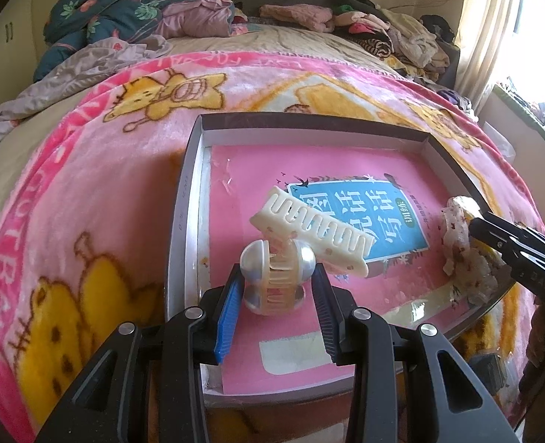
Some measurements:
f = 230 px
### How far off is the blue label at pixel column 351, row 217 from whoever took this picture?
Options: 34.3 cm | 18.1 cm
18.1 cm

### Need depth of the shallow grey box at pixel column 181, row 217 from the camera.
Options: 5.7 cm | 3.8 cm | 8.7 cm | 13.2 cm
13.2 cm

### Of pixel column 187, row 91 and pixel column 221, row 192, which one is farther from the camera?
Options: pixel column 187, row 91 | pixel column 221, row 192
pixel column 187, row 91

